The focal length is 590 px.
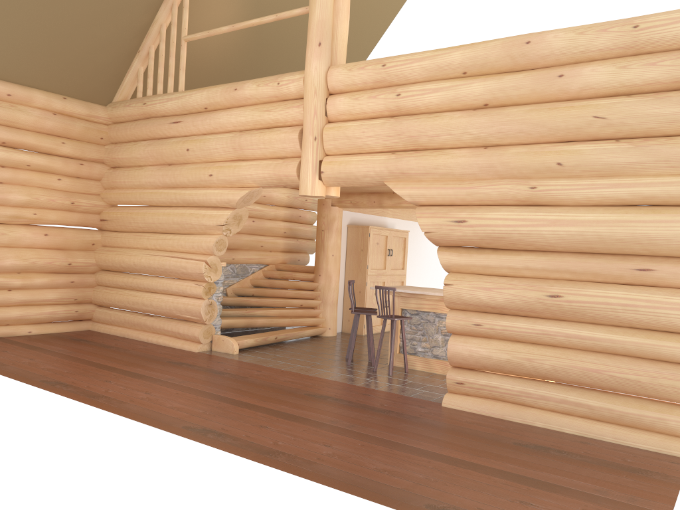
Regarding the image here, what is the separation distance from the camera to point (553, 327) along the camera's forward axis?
21.5 ft

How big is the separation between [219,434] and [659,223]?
483 centimetres

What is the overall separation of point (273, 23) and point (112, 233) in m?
5.60

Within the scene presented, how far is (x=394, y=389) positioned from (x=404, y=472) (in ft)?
9.86

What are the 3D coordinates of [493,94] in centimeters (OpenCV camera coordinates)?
(185, -193, 710)

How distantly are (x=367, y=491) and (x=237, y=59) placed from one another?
1053 cm

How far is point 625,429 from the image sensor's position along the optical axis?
20.0 feet

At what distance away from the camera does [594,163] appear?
6332mm

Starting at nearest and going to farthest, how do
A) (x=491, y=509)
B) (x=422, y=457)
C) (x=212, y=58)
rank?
(x=491, y=509), (x=422, y=457), (x=212, y=58)

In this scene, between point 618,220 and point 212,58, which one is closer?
point 618,220

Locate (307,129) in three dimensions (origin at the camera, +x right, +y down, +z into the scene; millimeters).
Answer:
(-475, -1808, 8508)

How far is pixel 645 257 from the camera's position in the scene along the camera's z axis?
6.17 metres

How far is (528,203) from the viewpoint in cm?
685

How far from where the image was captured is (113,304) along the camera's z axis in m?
11.2

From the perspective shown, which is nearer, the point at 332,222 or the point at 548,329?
the point at 548,329

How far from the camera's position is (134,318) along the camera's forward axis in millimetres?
10854

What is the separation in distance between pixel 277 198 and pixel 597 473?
9151mm

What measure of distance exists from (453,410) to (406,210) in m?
8.93

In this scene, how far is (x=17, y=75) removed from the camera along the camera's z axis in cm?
1009

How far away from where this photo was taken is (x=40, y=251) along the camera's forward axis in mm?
10671

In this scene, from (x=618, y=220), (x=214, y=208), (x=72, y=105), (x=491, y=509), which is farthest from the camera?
(x=72, y=105)

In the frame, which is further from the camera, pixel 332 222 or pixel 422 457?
pixel 332 222

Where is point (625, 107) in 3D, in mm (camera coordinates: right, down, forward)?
(2999, -1543, 6178)
